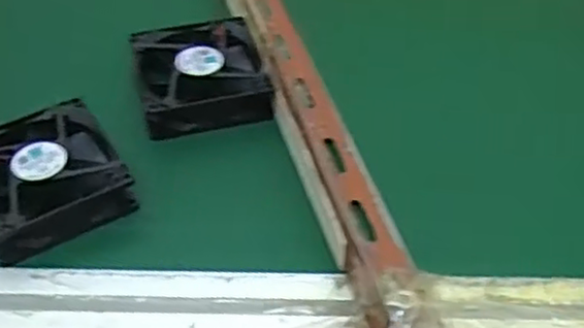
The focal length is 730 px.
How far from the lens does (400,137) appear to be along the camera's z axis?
1.908 ft

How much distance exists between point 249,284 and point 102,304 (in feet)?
0.24

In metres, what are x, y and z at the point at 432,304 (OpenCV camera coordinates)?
(0.070, 0.070, 0.367)

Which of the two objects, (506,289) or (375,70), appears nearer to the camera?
(506,289)

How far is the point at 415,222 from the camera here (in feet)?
1.87

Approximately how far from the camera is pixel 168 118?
44.7 centimetres

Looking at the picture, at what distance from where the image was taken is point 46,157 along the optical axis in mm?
405

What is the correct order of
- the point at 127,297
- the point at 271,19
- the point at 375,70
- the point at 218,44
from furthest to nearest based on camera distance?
the point at 375,70, the point at 271,19, the point at 218,44, the point at 127,297

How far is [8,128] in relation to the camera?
42.9 centimetres

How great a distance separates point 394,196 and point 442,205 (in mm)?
38

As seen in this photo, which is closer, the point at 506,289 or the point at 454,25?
the point at 506,289

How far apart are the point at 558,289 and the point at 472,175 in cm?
20.4

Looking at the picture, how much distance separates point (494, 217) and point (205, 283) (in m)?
0.28

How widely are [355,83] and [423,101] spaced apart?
0.187ft

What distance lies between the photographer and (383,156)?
57.7cm

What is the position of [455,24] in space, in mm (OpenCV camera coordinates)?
(132, -113, 591)

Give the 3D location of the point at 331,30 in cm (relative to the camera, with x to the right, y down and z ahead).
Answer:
(3.1, -10.6, 58.1)

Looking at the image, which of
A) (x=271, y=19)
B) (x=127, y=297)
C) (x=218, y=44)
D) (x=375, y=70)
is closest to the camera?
(x=127, y=297)

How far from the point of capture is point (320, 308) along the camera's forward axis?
37.0cm

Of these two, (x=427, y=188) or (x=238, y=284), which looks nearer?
(x=238, y=284)

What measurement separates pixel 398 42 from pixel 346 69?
0.161 ft

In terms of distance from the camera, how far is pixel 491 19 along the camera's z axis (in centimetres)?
58.9

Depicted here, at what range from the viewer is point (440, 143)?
0.58 meters
